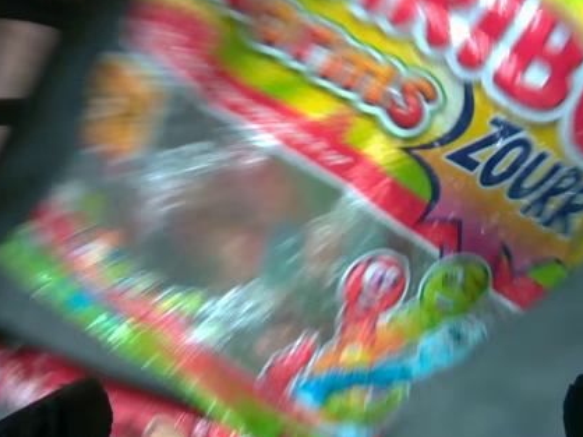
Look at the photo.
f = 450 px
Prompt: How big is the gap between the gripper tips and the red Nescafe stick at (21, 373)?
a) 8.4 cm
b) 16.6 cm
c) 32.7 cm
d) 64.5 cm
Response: b)

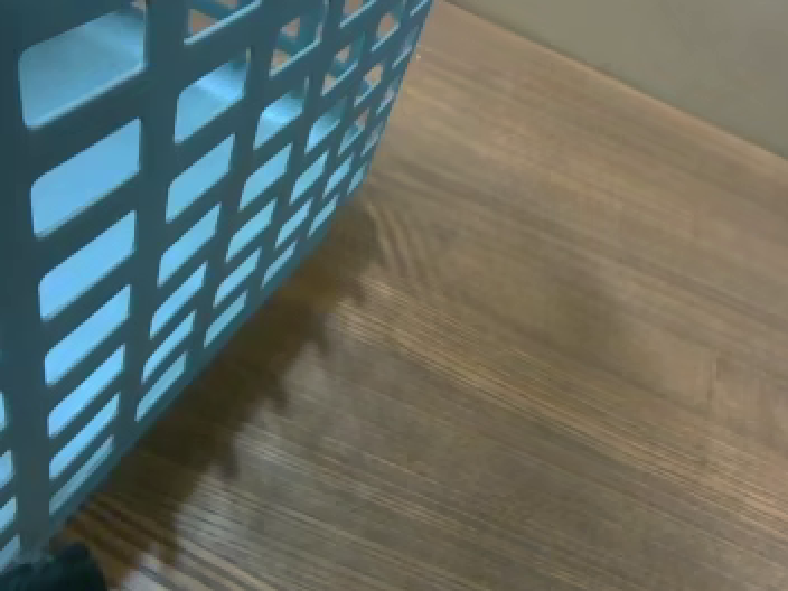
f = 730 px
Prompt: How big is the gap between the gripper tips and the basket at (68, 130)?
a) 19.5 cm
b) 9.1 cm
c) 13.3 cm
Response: b)

